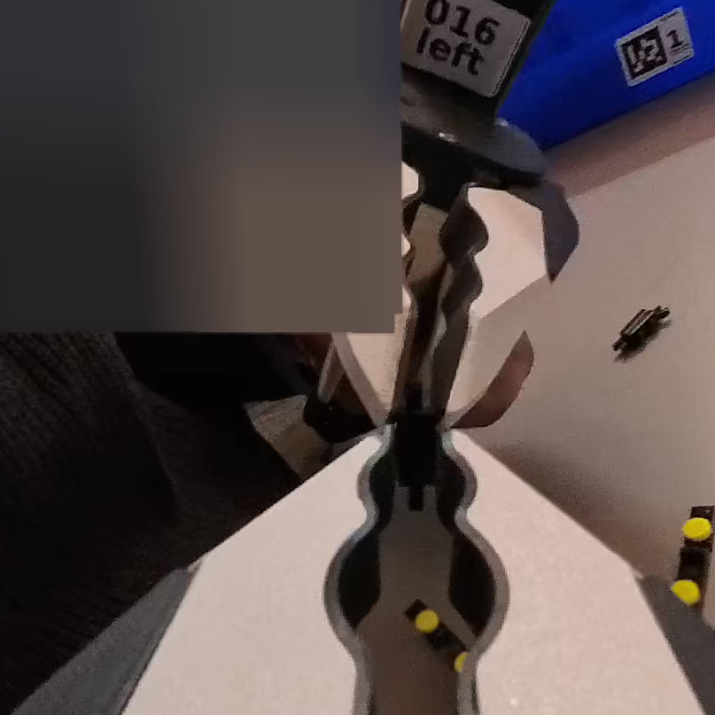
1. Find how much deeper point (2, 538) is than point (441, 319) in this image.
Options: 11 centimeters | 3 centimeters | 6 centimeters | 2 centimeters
6 centimeters
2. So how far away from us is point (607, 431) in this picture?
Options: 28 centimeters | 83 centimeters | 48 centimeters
28 centimeters
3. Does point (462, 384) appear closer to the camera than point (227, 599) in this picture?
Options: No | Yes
No
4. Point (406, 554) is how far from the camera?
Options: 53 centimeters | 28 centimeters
28 centimeters
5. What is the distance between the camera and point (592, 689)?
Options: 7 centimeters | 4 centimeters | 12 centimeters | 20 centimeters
7 centimeters
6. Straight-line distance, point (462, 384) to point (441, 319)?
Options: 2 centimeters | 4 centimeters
4 centimeters
